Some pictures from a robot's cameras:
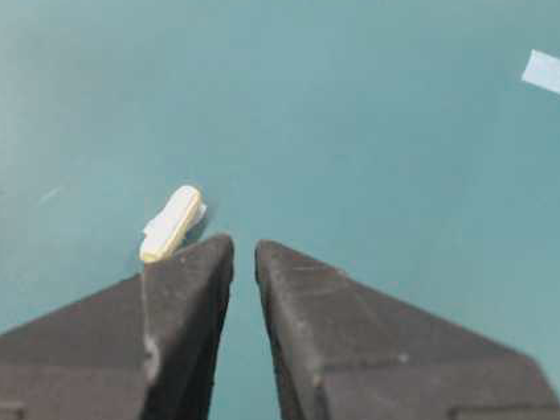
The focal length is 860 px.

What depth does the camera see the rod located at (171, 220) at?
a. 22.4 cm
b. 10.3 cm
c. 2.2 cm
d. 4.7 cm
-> a
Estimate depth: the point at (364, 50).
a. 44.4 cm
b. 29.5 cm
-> b
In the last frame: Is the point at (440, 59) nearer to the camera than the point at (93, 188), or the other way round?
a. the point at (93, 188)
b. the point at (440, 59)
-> a
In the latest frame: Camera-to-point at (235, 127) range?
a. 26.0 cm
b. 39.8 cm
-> a
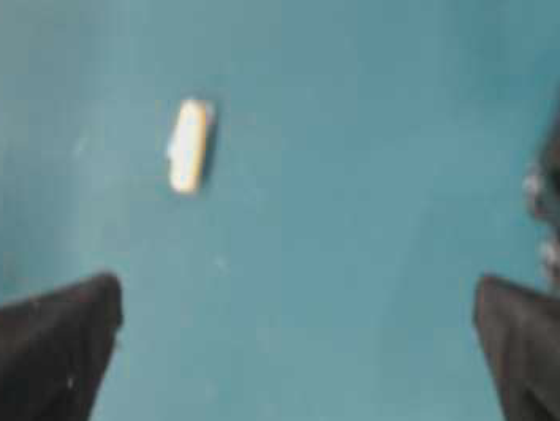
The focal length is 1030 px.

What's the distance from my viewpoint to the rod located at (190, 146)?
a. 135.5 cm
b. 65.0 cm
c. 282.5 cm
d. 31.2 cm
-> d
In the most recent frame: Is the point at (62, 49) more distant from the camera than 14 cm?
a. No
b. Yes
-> b
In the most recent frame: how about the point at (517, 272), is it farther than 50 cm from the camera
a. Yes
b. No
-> b
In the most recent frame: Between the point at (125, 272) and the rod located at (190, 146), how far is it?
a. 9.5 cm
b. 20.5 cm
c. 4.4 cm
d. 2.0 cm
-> c
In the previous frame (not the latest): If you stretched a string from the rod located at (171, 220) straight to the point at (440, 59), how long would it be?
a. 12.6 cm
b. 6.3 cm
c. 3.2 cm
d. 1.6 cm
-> a
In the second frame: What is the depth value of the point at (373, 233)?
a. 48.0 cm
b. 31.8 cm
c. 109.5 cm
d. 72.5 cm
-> b
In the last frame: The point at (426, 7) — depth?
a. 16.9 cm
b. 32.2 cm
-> b
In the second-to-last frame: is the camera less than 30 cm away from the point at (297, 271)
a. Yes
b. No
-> a
